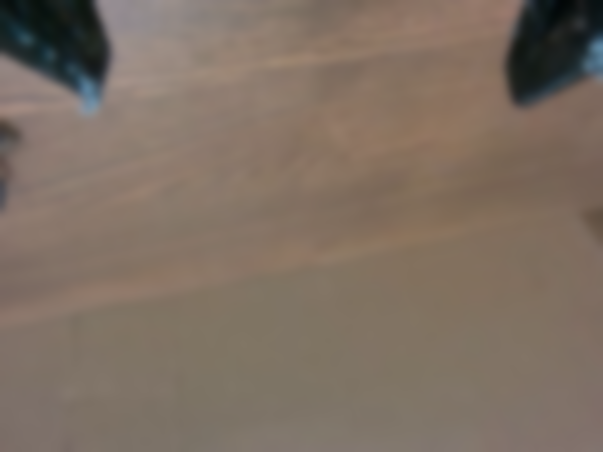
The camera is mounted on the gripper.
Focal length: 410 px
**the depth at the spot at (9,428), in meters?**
0.534

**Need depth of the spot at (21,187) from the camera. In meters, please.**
0.347

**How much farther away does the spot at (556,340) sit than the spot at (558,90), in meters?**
0.497

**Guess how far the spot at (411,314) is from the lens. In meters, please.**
0.599

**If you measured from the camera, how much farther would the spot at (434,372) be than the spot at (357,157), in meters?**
0.146

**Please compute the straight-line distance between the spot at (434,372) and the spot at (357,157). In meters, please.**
0.333

